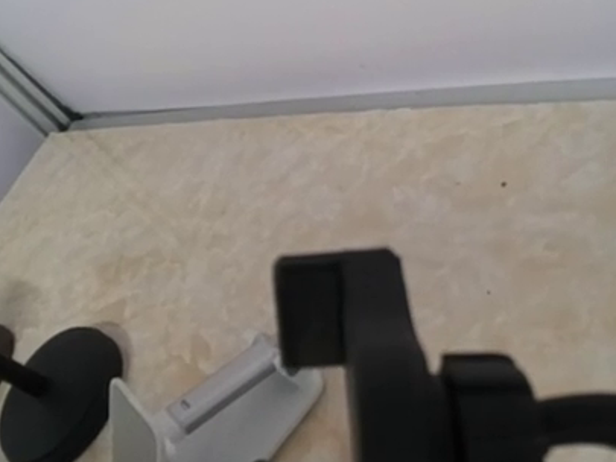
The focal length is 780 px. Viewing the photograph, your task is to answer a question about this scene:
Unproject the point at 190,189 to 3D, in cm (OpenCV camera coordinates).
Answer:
(-9.3, -3.3, 61.4)

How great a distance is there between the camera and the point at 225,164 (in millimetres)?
606

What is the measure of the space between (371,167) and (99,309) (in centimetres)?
23.9

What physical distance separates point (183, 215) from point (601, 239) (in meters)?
0.334

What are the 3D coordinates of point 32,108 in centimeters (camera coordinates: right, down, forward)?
(-32.5, -14.3, 88.6)

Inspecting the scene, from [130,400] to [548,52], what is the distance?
0.317 metres

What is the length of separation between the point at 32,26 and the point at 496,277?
1.903ft

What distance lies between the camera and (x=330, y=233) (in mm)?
484

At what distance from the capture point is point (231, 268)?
519 millimetres

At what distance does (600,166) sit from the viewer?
393 millimetres

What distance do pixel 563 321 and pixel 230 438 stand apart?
0.194 m

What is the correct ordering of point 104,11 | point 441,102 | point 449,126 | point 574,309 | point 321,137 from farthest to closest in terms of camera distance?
point 104,11, point 321,137, point 441,102, point 449,126, point 574,309

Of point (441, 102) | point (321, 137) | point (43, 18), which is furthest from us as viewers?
point (43, 18)

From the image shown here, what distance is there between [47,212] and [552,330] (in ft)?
1.787

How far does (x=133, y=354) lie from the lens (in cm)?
52.3

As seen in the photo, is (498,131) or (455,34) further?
(455,34)

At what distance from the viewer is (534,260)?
38.1cm

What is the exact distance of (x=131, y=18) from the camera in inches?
25.99

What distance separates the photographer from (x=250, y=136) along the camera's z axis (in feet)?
2.007

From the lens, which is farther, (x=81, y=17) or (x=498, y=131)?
(x=81, y=17)

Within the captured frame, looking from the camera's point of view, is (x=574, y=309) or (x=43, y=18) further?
(x=43, y=18)

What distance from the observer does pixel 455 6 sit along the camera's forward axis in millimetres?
467

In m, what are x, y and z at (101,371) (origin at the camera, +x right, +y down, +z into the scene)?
(-0.139, 0.094, 0.511)
